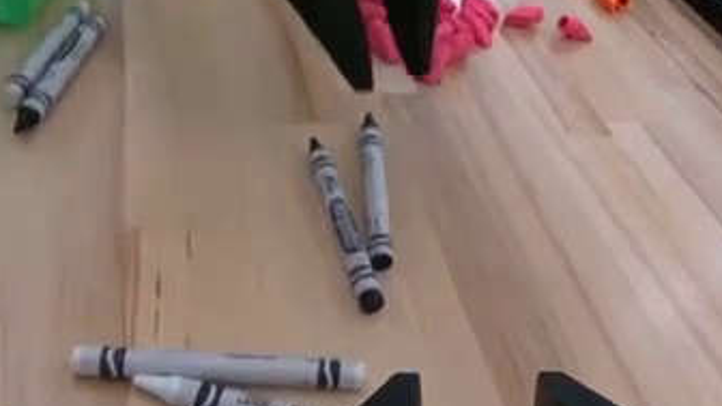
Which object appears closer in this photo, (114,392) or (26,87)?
(114,392)

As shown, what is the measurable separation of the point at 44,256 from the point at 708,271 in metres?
0.251

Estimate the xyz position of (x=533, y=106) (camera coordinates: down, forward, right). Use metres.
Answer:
(-0.049, 0.358, 0.089)

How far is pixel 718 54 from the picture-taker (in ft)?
1.484

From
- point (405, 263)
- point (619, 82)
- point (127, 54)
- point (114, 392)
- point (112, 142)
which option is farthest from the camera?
point (619, 82)

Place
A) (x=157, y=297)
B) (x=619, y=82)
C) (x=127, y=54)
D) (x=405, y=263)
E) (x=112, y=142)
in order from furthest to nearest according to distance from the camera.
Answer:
(x=619, y=82) > (x=127, y=54) > (x=112, y=142) > (x=405, y=263) > (x=157, y=297)

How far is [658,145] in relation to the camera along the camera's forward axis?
35.1 cm

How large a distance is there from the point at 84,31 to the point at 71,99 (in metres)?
0.043

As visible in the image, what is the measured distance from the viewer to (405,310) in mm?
236

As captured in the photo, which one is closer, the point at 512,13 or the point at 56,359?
the point at 56,359

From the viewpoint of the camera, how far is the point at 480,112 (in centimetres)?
34.3

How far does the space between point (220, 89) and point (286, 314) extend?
13.1 cm

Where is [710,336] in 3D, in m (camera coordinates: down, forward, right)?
(0.050, 0.251, 0.133)

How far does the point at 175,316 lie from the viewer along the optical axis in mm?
218

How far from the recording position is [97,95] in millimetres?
298

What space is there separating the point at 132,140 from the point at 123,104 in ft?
0.082

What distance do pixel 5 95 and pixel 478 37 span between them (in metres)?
0.236

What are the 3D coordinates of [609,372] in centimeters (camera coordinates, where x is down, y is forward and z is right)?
(5.8, 22.9, 8.5)

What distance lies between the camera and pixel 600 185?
1.032 ft

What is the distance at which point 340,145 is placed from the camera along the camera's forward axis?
0.992 ft

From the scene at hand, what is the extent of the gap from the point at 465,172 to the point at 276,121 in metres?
0.084

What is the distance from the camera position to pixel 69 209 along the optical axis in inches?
9.69

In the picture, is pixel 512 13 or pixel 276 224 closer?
pixel 276 224
